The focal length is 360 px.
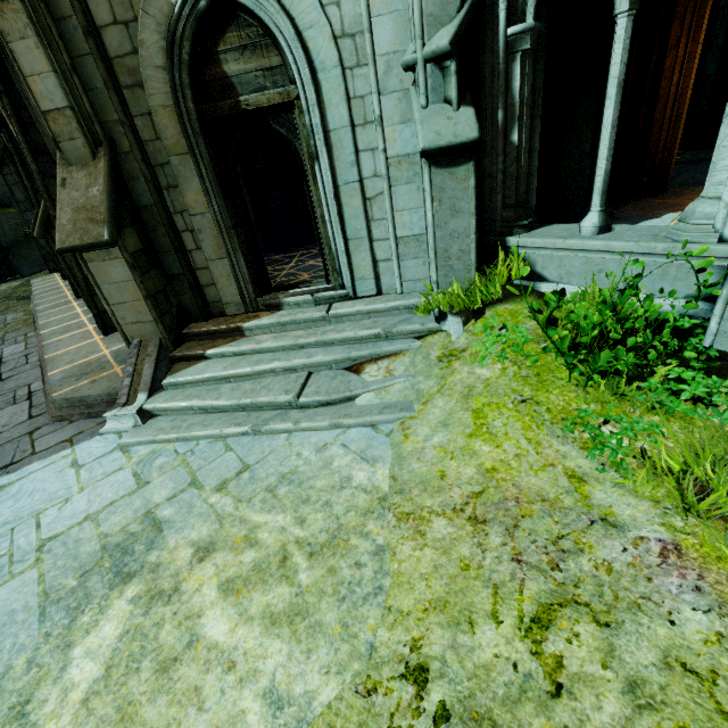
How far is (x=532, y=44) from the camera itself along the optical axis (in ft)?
13.3

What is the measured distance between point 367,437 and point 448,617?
6.63 ft

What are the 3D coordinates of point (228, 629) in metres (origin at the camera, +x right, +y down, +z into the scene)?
(-0.96, 1.87, 2.56)

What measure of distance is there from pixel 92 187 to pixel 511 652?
6.37 metres

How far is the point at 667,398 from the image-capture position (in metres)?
2.99

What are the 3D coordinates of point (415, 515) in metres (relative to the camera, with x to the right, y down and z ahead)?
(0.43, 1.25, 3.00)

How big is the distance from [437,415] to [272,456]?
1868 mm

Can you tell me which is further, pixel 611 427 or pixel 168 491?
pixel 168 491

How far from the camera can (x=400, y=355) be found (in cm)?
489

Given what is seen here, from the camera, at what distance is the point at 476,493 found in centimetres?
290

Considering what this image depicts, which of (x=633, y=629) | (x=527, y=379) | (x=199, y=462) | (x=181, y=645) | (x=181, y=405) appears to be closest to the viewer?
(x=633, y=629)

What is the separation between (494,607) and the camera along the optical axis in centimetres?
212

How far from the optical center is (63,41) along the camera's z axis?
4285 mm

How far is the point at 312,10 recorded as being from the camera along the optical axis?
4.14m

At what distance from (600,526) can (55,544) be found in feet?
15.3

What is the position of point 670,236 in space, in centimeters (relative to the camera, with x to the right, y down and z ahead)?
(315, -131, 374)

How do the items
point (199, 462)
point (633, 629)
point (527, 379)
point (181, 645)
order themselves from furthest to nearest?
point (199, 462), point (527, 379), point (181, 645), point (633, 629)

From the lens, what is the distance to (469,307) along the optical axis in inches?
171

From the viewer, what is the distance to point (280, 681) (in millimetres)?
2246

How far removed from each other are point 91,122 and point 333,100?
3102 millimetres

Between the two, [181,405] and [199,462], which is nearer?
[199,462]

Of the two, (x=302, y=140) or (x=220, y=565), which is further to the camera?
(x=302, y=140)

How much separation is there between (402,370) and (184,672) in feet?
11.4
